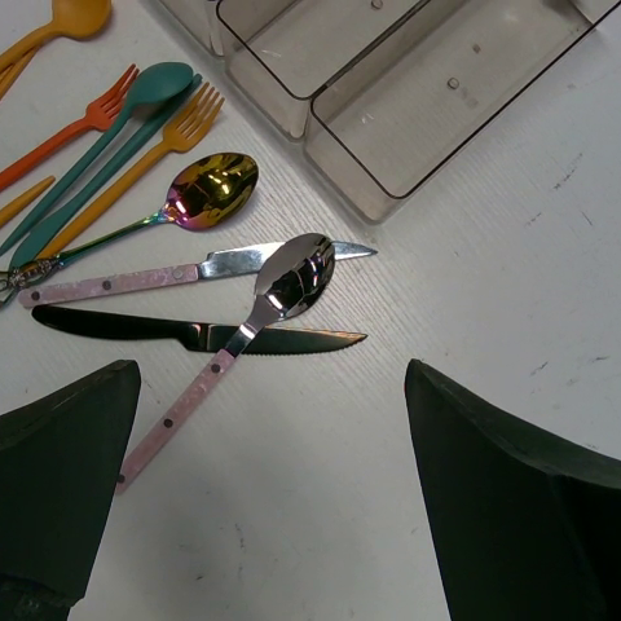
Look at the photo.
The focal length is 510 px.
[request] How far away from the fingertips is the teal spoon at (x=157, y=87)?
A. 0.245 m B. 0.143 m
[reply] A
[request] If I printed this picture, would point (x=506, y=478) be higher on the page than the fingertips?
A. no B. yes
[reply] A
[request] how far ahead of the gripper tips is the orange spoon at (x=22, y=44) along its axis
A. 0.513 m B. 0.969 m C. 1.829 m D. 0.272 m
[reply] D
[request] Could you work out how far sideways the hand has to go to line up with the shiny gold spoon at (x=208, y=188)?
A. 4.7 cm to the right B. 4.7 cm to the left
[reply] B
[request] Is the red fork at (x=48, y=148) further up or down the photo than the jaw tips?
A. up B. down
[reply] A
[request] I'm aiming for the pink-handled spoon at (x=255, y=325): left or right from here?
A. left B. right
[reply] A
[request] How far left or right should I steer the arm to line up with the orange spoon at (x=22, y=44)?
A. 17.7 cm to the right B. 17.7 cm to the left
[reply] B
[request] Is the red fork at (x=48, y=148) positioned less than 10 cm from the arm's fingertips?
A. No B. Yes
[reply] A
